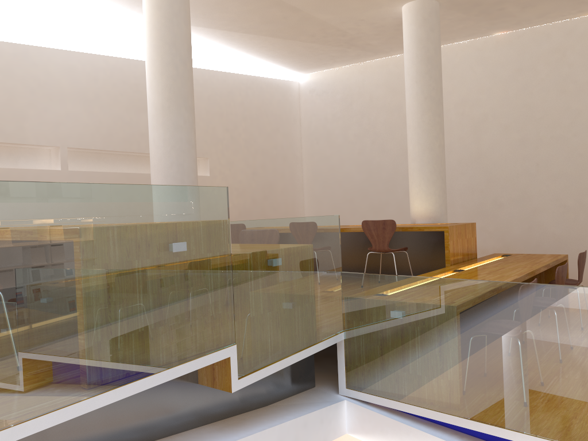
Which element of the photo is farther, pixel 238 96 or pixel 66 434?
pixel 238 96

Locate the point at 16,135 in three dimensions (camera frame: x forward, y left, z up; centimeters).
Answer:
(530, 288, 89)

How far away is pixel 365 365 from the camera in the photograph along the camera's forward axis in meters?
3.25

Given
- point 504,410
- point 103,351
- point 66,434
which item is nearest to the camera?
point 103,351

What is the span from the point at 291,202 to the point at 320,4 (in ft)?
12.0

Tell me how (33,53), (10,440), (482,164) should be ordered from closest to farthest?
(10,440) < (33,53) < (482,164)

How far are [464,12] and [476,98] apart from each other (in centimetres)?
136

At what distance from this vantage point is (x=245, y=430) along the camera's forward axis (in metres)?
2.57

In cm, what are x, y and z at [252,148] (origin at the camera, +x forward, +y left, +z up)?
(810, 65, 115)

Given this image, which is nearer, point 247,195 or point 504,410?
point 504,410

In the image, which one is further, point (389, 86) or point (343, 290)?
point (389, 86)

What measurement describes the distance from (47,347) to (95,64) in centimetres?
510

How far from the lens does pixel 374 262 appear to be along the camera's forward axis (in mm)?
6225

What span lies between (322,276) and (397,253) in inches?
120

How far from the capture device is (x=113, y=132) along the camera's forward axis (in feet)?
20.2

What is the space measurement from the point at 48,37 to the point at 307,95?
444 centimetres

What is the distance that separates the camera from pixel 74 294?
1.78 m

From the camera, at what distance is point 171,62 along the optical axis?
4.56 metres

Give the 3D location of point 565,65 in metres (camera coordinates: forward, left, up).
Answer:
(6.46, -3.44, 1.96)

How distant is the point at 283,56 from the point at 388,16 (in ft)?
6.72

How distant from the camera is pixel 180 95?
4.59m

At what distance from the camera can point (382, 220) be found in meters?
5.06

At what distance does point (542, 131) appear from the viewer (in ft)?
21.8
